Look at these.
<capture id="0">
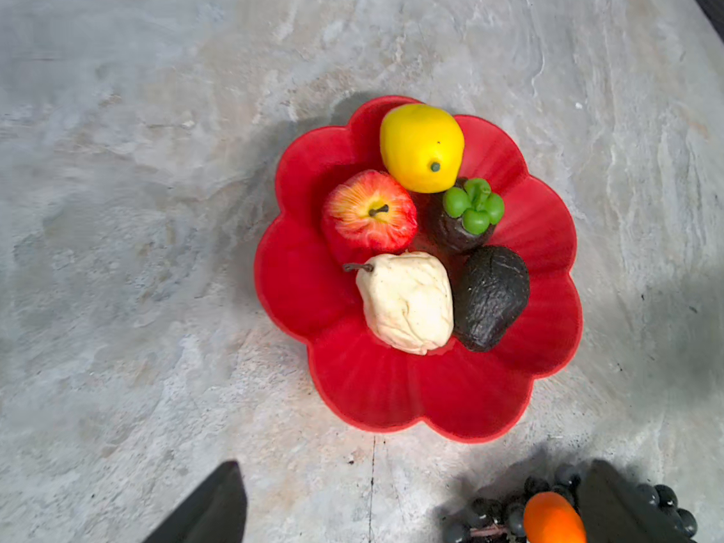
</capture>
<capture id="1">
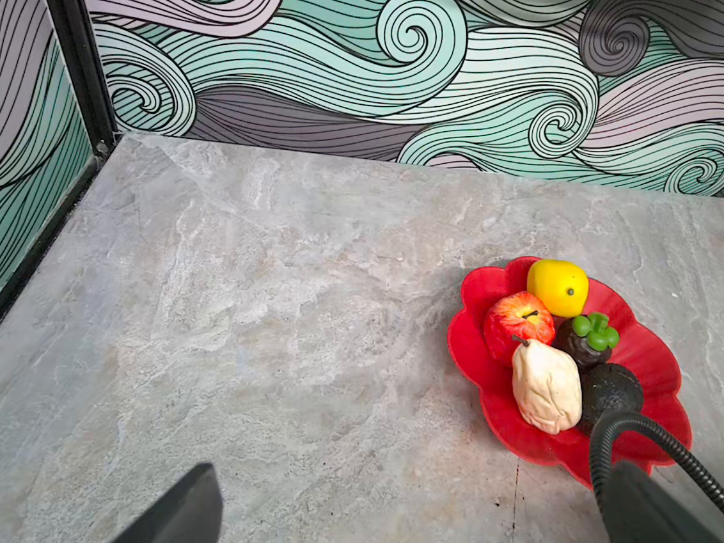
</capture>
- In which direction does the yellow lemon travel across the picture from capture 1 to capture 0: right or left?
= left
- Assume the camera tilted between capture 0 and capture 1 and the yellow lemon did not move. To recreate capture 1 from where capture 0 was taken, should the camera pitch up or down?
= up
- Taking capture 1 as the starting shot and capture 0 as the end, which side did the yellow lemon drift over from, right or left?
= right
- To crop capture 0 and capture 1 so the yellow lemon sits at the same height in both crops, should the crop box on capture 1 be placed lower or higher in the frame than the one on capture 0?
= lower
